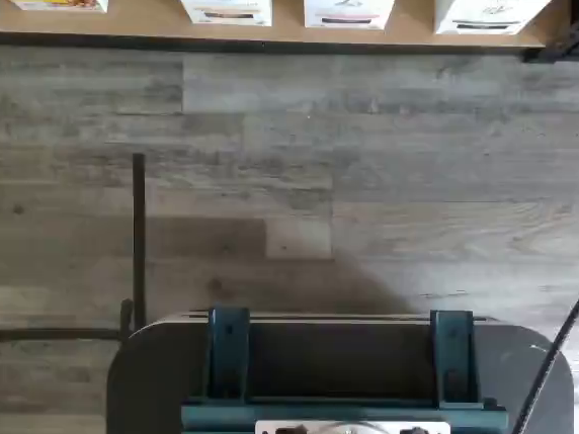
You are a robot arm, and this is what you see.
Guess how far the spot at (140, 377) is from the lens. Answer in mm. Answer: about 655 mm
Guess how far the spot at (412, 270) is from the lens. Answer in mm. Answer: about 987 mm
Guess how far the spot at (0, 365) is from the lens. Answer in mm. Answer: about 1018 mm
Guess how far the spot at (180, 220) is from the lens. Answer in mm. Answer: about 1005 mm
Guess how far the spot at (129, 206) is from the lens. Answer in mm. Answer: about 1010 mm
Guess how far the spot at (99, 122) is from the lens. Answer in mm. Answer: about 1014 mm
